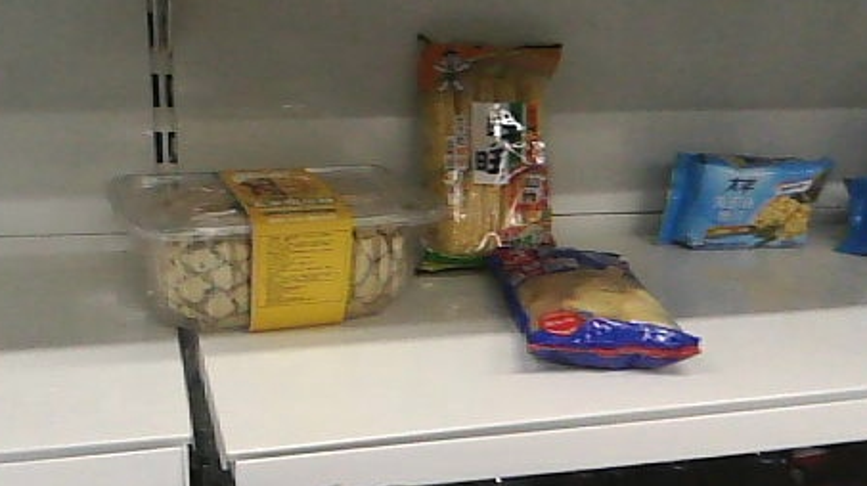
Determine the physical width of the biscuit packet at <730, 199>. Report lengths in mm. approx. 89 millimeters
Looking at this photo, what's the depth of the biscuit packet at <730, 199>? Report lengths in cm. approx. 88.3 centimeters
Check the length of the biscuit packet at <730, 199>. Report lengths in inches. approx. 5.5 inches
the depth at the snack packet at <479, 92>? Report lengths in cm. approx. 81.5 centimeters
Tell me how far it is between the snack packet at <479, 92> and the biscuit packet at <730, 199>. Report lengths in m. approx. 0.261 meters
